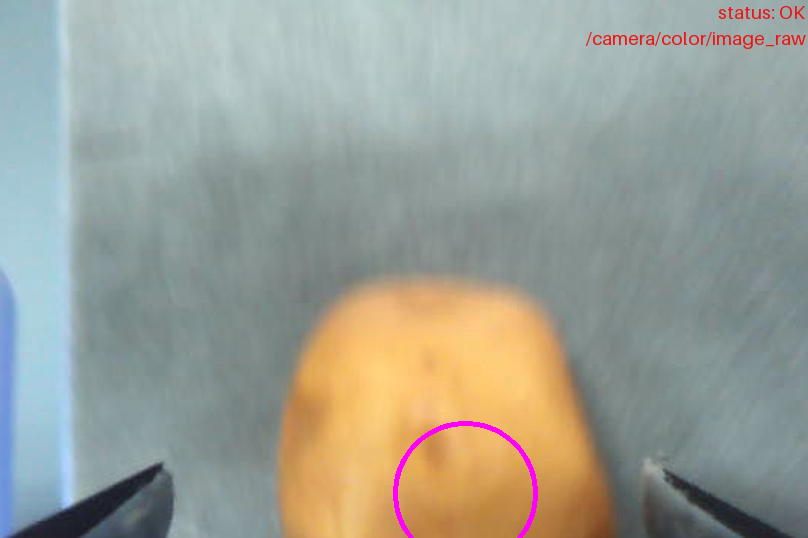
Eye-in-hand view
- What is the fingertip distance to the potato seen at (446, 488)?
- 25 mm
